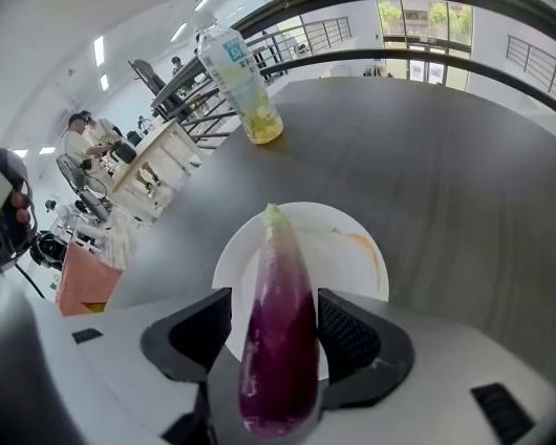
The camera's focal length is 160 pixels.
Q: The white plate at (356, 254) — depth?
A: The camera is 11.9 cm from the white plate at (356, 254).
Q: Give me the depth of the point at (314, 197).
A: It's about 16.9 cm away.
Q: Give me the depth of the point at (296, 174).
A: Depth: 19.5 cm.
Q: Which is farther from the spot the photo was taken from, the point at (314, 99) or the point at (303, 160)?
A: I think the point at (314, 99).
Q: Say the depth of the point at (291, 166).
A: 20.6 cm, roughly.
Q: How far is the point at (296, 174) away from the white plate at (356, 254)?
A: That's roughly 12.2 cm.
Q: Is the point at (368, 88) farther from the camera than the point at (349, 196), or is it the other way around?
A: The point at (368, 88), it's more distant.
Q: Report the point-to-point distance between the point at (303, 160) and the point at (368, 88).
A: I get 24.7 cm.
